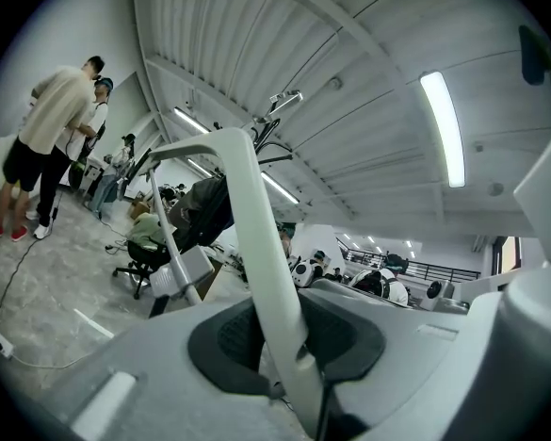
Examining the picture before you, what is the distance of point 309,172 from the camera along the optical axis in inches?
109.66

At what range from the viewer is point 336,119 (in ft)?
5.14

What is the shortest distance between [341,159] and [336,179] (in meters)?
0.56

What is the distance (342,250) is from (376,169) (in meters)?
3.04

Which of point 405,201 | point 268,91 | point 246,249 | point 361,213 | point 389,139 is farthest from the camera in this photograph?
point 361,213

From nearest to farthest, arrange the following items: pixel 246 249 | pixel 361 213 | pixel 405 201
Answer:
pixel 246 249
pixel 405 201
pixel 361 213

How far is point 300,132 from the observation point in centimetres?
210.2

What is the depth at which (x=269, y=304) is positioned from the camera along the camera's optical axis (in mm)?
78

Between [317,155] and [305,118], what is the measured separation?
72.8 cm

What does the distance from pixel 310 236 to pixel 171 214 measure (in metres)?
4.43

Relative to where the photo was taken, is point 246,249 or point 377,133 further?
point 377,133

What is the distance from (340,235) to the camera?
14.101 ft

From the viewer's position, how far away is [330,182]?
2873mm

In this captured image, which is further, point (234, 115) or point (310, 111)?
point (234, 115)

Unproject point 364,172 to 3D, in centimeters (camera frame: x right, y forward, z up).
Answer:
(151.6, 210.7, 82.0)

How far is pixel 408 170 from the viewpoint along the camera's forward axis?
4.986ft

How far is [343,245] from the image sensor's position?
4288 mm

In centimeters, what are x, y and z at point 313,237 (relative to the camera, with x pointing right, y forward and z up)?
(125.9, 463.2, -58.5)

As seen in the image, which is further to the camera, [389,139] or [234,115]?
[234,115]

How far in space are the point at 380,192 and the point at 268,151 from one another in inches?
96.99

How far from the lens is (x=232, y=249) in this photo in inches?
238.69

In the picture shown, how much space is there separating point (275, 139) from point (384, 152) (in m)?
1.82

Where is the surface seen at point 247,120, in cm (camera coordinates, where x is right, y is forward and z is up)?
(-51.1, 219.6, 176.7)
